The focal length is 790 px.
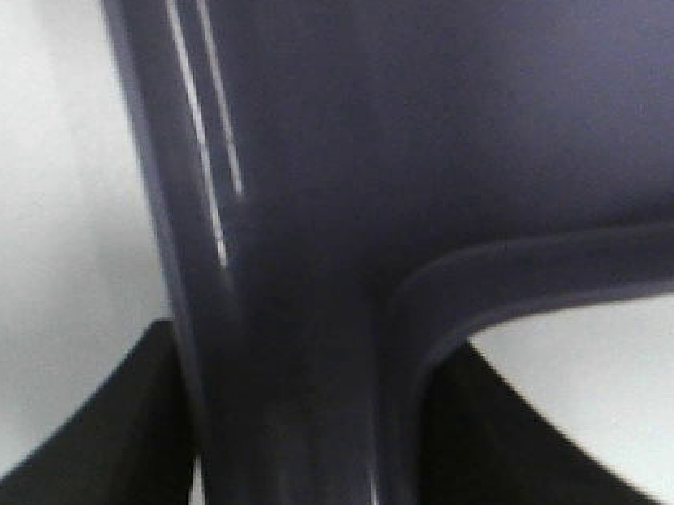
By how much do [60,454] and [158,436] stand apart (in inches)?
0.54

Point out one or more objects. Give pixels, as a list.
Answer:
- handle [302,303]

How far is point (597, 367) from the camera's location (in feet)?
0.440

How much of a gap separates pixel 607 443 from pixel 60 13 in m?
0.111

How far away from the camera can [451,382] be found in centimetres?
9.9

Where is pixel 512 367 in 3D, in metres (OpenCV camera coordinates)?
(0.028, 0.018, 0.133)

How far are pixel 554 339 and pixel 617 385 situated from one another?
0.044 feet

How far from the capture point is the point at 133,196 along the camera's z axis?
0.119 m

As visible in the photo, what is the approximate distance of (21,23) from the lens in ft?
0.362

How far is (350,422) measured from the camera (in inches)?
5.25

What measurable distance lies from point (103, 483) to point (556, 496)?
0.139 feet

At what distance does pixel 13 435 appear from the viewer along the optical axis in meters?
0.125

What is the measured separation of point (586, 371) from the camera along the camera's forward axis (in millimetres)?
134

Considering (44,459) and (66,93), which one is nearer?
(44,459)

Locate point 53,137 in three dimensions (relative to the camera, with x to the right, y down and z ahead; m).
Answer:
(-0.042, -0.017, 0.115)

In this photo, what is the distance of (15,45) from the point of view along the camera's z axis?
0.364 ft

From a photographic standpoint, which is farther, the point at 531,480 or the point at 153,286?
the point at 153,286

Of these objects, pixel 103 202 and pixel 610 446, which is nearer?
pixel 103 202
